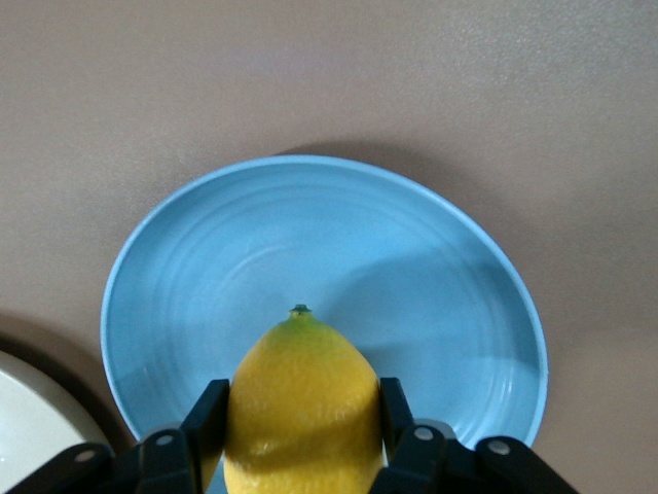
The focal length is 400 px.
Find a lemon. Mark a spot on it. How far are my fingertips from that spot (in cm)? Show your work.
Where the fingertips would meet: pixel (305, 393), depth ≈ 16.4 cm
Lemon: pixel (301, 413), depth ≈ 12.5 cm
Ahead = object depth − fingertip depth = 12.5 − 16.4 = -3.9 cm
Right of the fingertips ≈ 0.1 cm
Down from the fingertips ≈ -0.8 cm
Distance = √(ahead² + right² + down²) = √((-3.9)² + 0.1² + (-0.8)²) = 4.0 cm
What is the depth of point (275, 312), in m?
0.19
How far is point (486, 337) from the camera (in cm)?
16.6
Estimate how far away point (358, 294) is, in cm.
17.5
